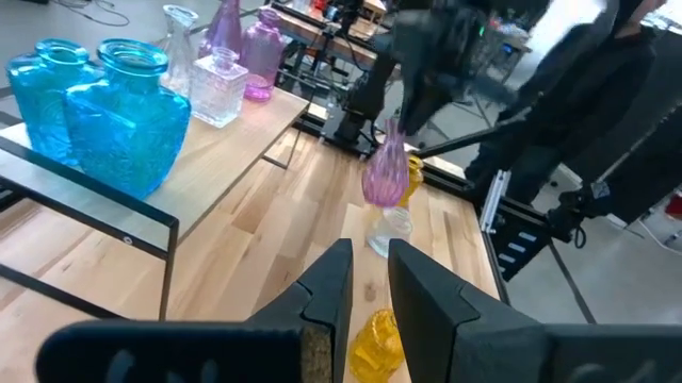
True or false: from the camera, it is false that the ribbed pink vase at x=387, y=173 is right of the big teal vase at x=126, y=115? Return JSON.
Answer:
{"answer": "false"}
If the image's left-right axis were reversed, which side of the ribbed pink vase at x=387, y=173 would the big teal vase at x=126, y=115 be on: left or right? Return JSON.
Answer:
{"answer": "right"}
